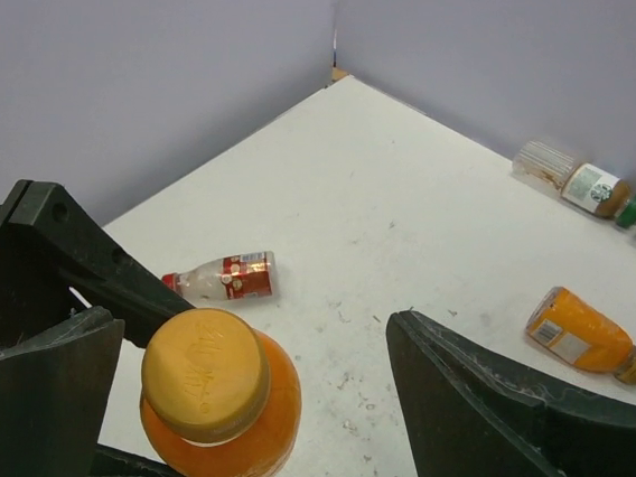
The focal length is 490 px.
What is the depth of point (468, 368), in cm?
9.4
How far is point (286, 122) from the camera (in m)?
0.849
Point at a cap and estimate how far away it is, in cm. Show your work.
Location: (204, 370)
Opposite edges: (160, 328), (253, 421)
Size in pixels = √((253 − 160)² + (421 − 328)²) = 132 px
True size ≈ 4.0 cm
Depth = focal length × true size / size in pixels = 490 × 4.0 / 132 = 14.8 cm
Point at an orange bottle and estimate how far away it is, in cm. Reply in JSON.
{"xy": [221, 400], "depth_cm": 13.5}
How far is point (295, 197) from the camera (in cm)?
74.0
